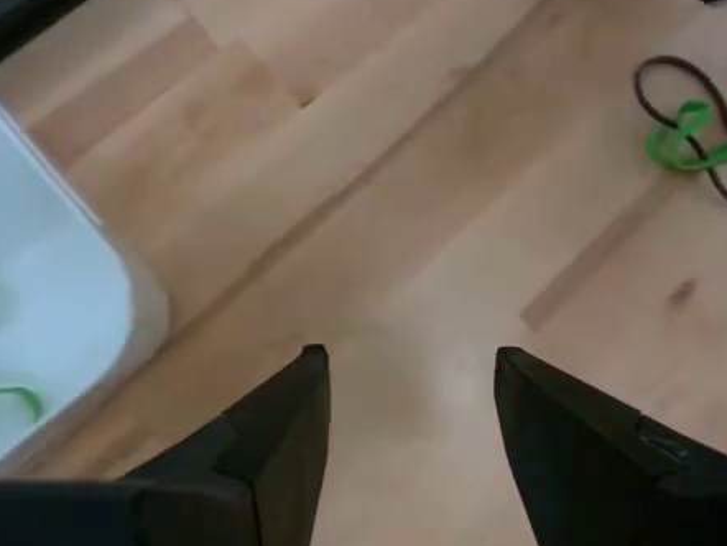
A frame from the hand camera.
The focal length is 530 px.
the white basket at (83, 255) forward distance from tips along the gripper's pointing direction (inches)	4
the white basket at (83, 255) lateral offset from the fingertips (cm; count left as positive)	13
